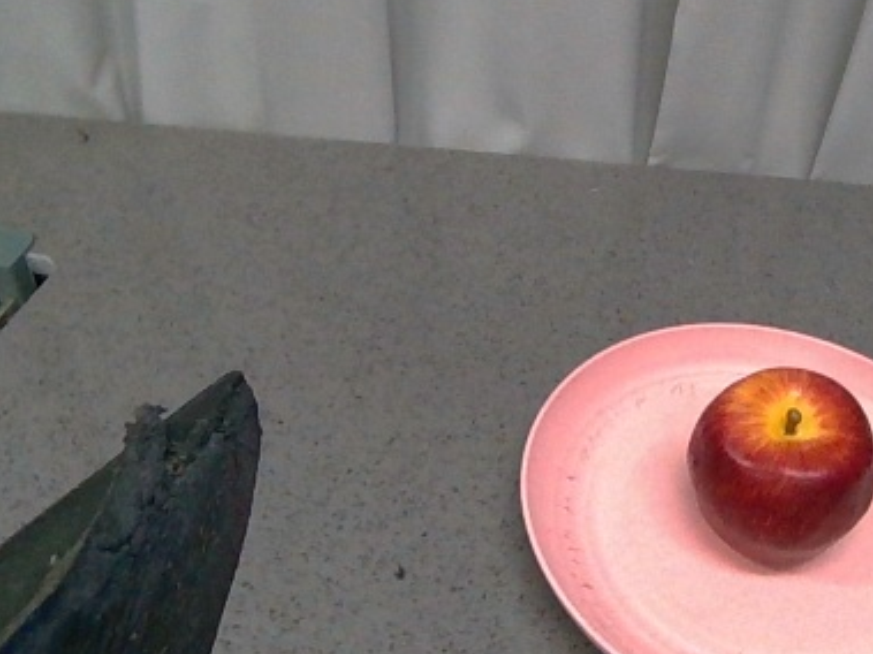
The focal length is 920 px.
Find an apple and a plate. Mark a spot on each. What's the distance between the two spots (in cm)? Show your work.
Apple: at (782, 450), depth ≈ 37.6 cm
Plate: at (867, 645), depth ≈ 38.1 cm
Gap across the image ≈ 9.2 cm
Depth gap = 38.1 − 37.6 = 0.5 cm
Straight-line distance = √(gap across the image² + depth gap²) = √(9.2² + 0.5²) = 9.2 cm
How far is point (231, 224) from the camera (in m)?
0.63
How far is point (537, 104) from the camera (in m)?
0.70
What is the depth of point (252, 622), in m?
0.38
